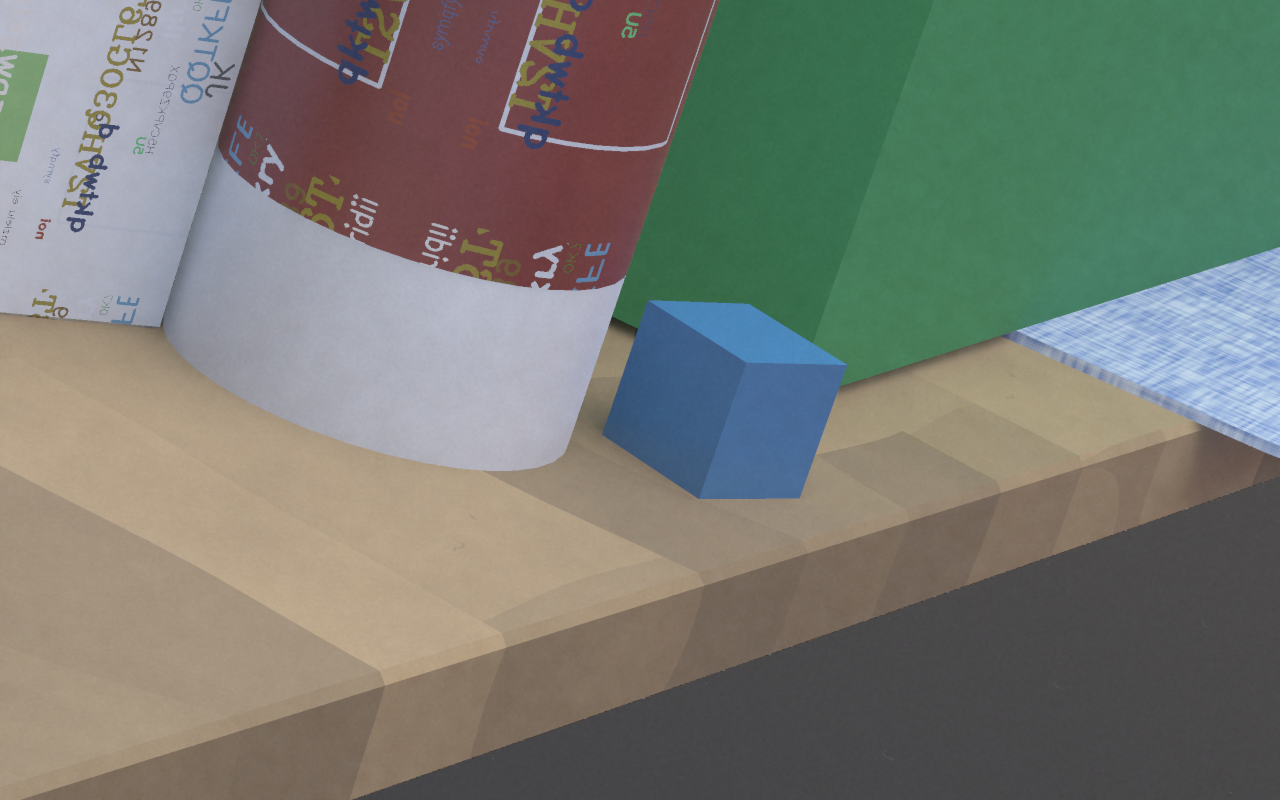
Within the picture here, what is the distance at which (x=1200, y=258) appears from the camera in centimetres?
130.4

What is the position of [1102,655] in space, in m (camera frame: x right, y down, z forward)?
(0.364, 0.201, 3.782)

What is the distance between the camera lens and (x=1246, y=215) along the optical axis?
1.326m

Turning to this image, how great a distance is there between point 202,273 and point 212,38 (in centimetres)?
4.8

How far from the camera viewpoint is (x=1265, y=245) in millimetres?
1355

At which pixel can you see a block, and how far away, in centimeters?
[723,400], 98.9 centimeters

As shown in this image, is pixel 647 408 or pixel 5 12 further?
pixel 647 408

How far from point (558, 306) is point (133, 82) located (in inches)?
3.75

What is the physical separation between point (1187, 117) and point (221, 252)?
0.359 metres

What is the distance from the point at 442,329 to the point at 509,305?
0.56 inches

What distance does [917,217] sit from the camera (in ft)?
3.581

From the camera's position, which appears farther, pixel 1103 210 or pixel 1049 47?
pixel 1103 210

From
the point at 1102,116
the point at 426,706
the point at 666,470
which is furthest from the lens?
the point at 1102,116

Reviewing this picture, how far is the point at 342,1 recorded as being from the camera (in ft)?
3.078

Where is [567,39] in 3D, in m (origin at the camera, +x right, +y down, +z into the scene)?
(-0.014, -0.070, 0.932)

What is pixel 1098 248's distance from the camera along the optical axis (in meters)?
1.220

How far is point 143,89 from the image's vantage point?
0.955 m

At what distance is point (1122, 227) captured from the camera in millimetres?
1231
